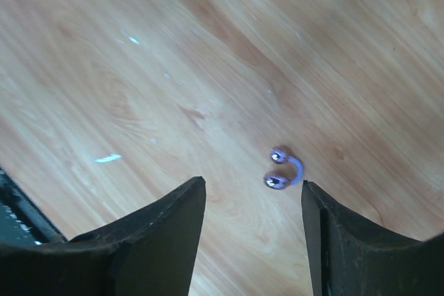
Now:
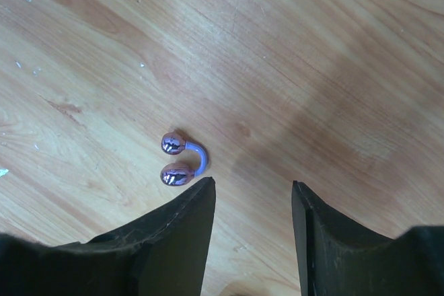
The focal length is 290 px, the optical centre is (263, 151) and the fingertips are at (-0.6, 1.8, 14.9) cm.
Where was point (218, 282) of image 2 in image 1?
[277, 286]
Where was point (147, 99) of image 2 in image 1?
[265, 118]
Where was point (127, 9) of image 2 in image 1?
[271, 51]
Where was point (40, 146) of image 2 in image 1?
[156, 141]
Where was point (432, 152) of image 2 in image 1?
out of view
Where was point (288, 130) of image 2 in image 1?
[376, 159]
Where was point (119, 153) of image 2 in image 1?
[225, 157]
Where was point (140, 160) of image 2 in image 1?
[241, 165]
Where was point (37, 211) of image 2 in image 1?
[129, 195]
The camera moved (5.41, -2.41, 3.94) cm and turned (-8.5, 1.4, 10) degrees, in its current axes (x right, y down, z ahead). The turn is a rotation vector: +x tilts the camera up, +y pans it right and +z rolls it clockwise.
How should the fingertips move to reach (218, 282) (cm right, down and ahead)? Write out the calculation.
Same point in image 1: (277, 286)
Lens distortion: small
Corrected for the turn = (277, 286) rotated by (8.5, -1.4, -10) degrees = (288, 233)
Disparity in x = 288 - 218 = 70 px
Pixels from centre = 288 - 263 = 25 px
Depth = (focal length × move right - pixels from centre × move ahead) / disparity = (290 × 5.41 - 25 × 3.94) / 70 = (1568.9 - 98.5) / 70 = 1470.4 / 70 = 21.0 cm
Right of the camera = (x - centre x) × depth / focal length = (218 - 263) × 21.0 / 290 = -3.3 cm
Down from the camera = (y - centre y) × depth / focal length = (282 - 151) × 21.0 / 290 = 9.5 cm
From the fingertips = (right, down, depth) - fingertips = (-3.3, 9.5, 21.0) - (-0.6, 1.8, 14.9) = (-2.7, 7.7, 6.1) cm
Would closing now pinch that exact spot? no
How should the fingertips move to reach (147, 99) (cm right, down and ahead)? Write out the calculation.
Same point in image 1: (265, 118)
Lens distortion: small
Corrected for the turn = (265, 118) rotated by (8.5, -1.4, -10) degrees = (248, 74)
Disparity in x = 248 - 147 = 101 px
Pixels from centre = 248 - 263 = -15 px
Depth = (focal length × move right - pixels from centre × move ahead) / disparity = (290 × 5.41 - (-15) × 3.94) / 101 = (1568.9 - (-59.1)) / 101 = 1628 / 101 = 16.1 cm
Right of the camera = (x - centre x) × depth / focal length = (147 - 263) × 16.1 / 290 = -6.4 cm
Down from the camera = (y - centre y) × depth / focal length = (99 - 151) × 16.1 / 290 = -2.9 cm
From the fingertips = (right, down, depth) - fingertips = (-6.4, -2.9, 16.1) - (-0.6, 1.8, 14.9) = (-5.8, -4.7, 1.2) cm
Would closing now pinch that exact spot? no
